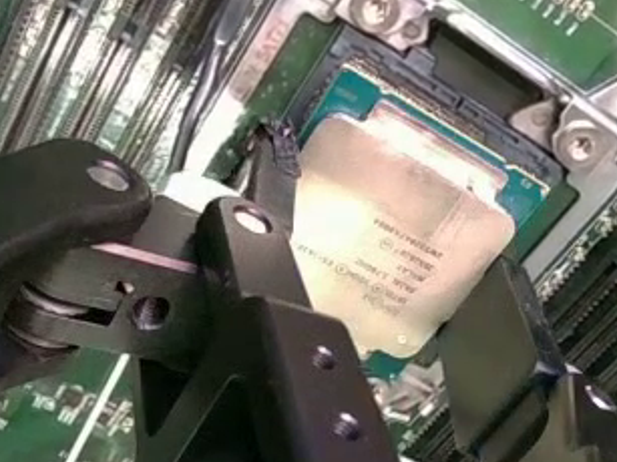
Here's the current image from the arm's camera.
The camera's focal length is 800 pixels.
Question: What's the 3D distance the spot at pixel column 71, row 129 to the spot at pixel column 551, row 316 in centimetres? Digits only.
Answer: 10.7

Question: Let me know the depth of the spot at pixel column 71, row 129. Measure in centimetres. Digits only.
Answer: 15.4

Question: distance camera the spot at pixel column 348, row 262
Measure in centimetres. Digits only.
Answer: 15.5

Question: How far away from the viewer does the spot at pixel column 115, row 131 sit in centimetres? Digits only.
Answer: 15.5

Question: Give the depth of the spot at pixel column 551, row 316 relative to the camera. Measure in centimetres. Digits only.
Answer: 17.2

Question: Camera distance of the spot at pixel column 495, row 167 in centimetres? Digits only.
Answer: 15.3

Question: How far is the spot at pixel column 67, row 105 from me, looking through this camera in centimetres? Digits only.
Answer: 15.2

